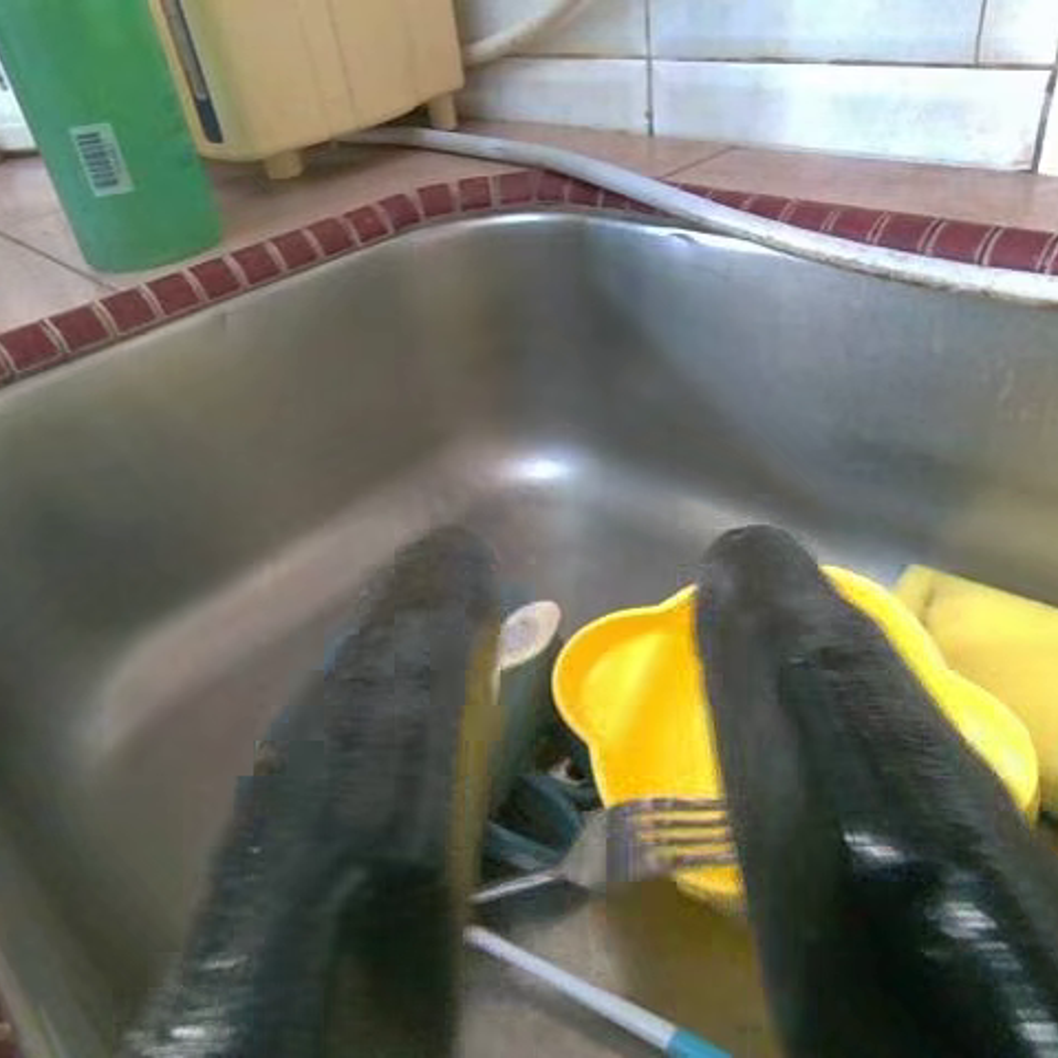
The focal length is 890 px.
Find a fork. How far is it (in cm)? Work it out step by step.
Location: (631, 843)
Opposite edges: (590, 814), (606, 889)
Span in pixels = √((606 - 590)² + (889 - 814)²) = 77 px
Real span ≈ 2.2 cm
Depth = focal length · real span / span in pixels = 890 · 2.2 / 77 = 25.4 cm
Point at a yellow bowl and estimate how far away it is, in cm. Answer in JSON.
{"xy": [627, 677], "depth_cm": 30.3}
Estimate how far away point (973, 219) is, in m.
0.312
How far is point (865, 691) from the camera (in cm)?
6.6
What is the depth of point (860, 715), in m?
0.064
